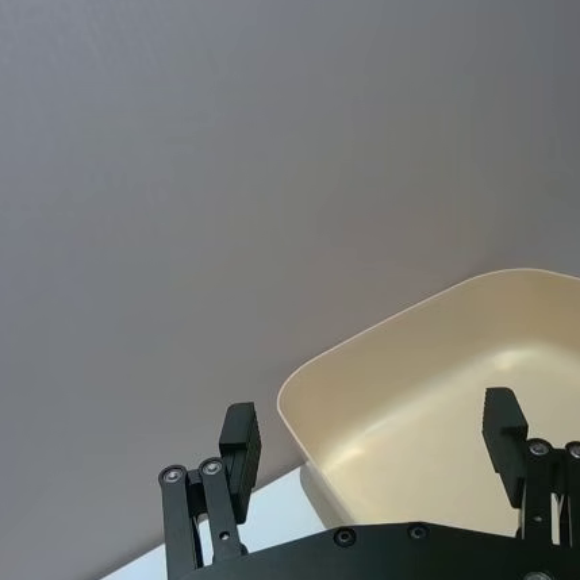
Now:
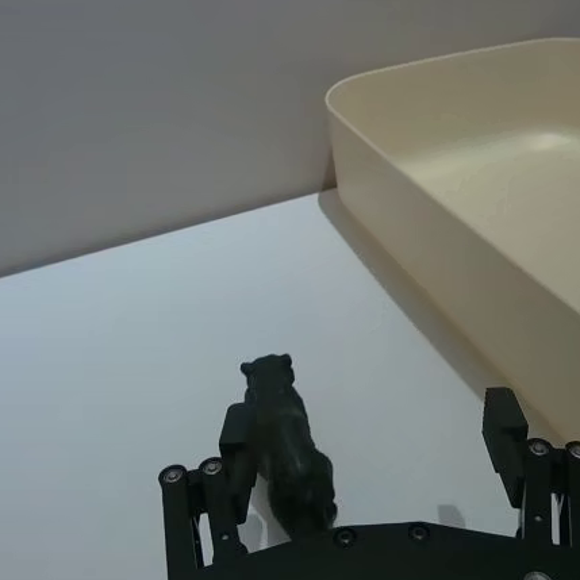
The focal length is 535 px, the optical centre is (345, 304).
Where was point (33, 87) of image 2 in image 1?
[18, 466]
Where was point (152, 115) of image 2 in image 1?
[126, 454]
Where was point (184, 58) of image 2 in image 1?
[146, 401]
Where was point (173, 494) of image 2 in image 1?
on the gripper
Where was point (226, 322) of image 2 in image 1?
out of view
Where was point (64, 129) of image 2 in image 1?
[50, 489]
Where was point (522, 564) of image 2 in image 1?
on the gripper
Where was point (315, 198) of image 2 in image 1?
[297, 475]
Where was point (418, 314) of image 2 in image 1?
out of view
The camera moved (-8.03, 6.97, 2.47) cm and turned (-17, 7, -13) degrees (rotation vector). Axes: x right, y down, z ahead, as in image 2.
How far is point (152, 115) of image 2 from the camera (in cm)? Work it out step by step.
In image 1: (126, 454)
Lens distortion: small
Corrected for the turn = (126, 454) rotated by (17, -7, 13) degrees = (40, 235)
Shift in y = 235 - 115 = 120 px
Pixels from centre = 235 - 304 = -69 px
Depth = (focal length * move down - pixels from centre * move ahead) / shift = (535 * 6.97 - (-69) * 2.47) / 120 = (3728.95 - (-170.43)) / 120 = 3899.38 / 120 = 32.5 cm
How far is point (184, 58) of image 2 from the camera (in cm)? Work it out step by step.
In image 1: (146, 401)
Lens distortion: small
Corrected for the turn = (146, 401) rotated by (17, -7, 13) degrees = (67, 185)
Shift in y = 185 - 58 = 127 px
Pixels from centre = 185 - 304 = -119 px
Depth = (focal length * move down - pixels from centre * move ahead) / shift = (535 * 6.97 - (-119) * 2.47) / 127 = (3728.95 - (-293.93)) / 127 = 4022.88 / 127 = 31.7 cm
